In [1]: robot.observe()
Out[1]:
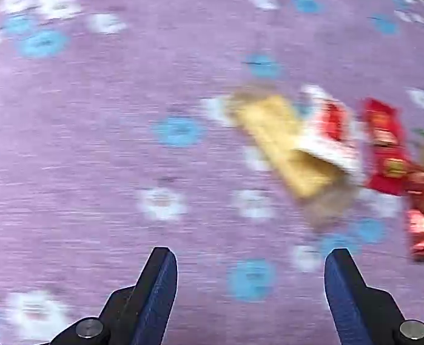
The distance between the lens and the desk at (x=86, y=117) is 189 mm.
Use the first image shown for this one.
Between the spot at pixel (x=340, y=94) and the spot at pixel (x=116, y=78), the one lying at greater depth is the spot at pixel (x=340, y=94).
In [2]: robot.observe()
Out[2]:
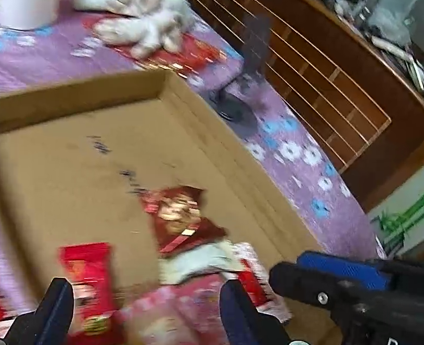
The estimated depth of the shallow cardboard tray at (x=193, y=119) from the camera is 323 mm.
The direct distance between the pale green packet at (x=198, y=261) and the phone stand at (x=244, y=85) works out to 200 mm.
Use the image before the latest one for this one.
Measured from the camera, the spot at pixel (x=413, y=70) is 300 mm away.
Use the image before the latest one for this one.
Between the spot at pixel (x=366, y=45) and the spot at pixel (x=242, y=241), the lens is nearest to the spot at pixel (x=242, y=241).
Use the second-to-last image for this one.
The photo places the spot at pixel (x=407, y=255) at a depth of 214 mm.
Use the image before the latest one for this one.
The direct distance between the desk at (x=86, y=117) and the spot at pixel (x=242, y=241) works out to 104 mm.
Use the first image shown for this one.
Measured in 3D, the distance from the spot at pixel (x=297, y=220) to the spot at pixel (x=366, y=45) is 186 mm.
